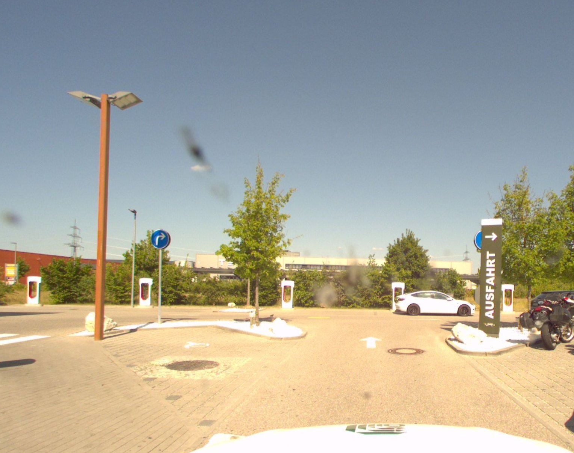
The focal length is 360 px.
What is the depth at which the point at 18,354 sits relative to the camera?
807 centimetres

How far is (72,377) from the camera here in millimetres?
6113

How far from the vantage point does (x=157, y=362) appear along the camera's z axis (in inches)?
278

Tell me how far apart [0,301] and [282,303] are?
20429mm

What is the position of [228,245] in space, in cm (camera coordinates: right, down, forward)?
(-168, 64, 1189)

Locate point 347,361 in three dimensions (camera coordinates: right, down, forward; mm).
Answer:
(1132, 2529, 6630)

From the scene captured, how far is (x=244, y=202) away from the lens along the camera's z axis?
11905 millimetres

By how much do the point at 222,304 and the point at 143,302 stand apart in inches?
196

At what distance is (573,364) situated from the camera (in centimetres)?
542

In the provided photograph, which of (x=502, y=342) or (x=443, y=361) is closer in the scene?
(x=443, y=361)

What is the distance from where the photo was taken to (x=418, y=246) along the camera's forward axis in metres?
27.0

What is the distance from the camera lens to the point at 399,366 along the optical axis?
5990 mm

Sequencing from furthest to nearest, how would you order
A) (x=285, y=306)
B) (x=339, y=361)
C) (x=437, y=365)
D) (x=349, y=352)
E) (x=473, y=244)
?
1. (x=285, y=306)
2. (x=473, y=244)
3. (x=349, y=352)
4. (x=339, y=361)
5. (x=437, y=365)

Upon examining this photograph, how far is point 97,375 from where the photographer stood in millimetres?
6258

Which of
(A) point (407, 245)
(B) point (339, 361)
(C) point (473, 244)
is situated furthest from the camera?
(A) point (407, 245)

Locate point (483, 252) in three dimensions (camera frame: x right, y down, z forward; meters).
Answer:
(5.03, 0.60, 8.59)

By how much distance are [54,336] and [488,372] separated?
34.0 ft

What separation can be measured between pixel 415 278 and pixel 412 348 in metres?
19.7

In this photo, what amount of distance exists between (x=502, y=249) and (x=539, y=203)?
199 cm

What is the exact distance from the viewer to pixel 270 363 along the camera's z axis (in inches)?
267

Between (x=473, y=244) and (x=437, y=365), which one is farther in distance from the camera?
(x=473, y=244)

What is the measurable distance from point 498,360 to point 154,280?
25.2 meters

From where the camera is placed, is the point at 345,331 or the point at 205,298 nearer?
the point at 345,331
